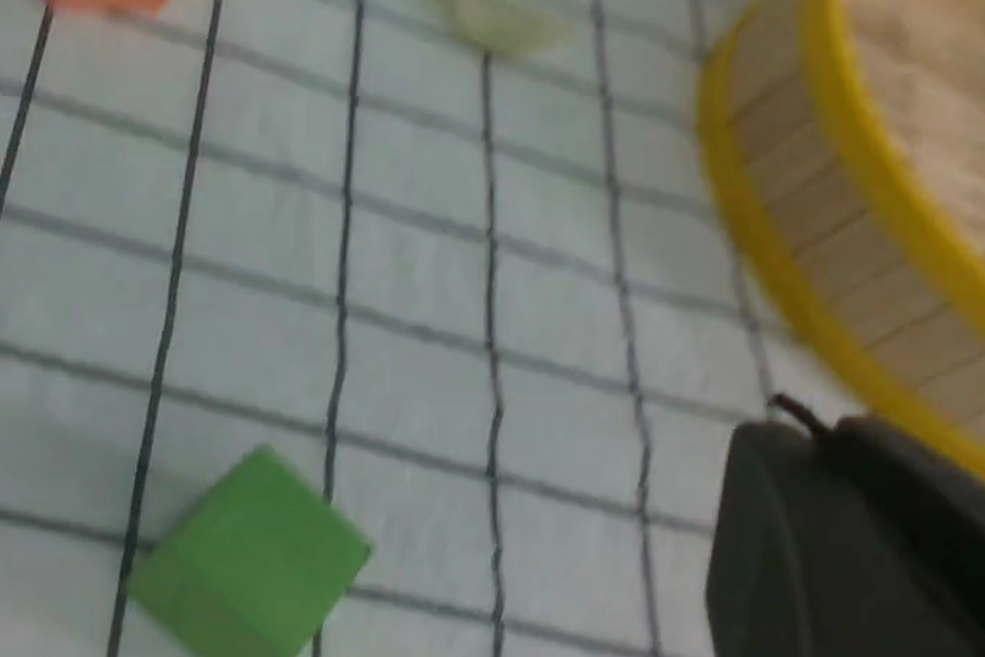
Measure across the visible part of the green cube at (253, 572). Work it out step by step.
True span: about 3.6 cm
Edges: (191, 513), (315, 630)
Apparent span = sqrt((315 - 191)^2 + (630 - 513)^2) = 170 px
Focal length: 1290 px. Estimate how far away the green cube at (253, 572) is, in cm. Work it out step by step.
Depth = focal length * true span / apparent span = 1290 * 3.6 / 170 = 27.3 cm
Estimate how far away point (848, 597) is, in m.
0.09
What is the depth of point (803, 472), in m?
0.10
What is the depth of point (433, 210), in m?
0.40
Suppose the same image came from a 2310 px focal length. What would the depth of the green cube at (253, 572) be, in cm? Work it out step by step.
Depth = focal length * true span / apparent span = 2310 * 3.6 / 170 = 48.9 cm
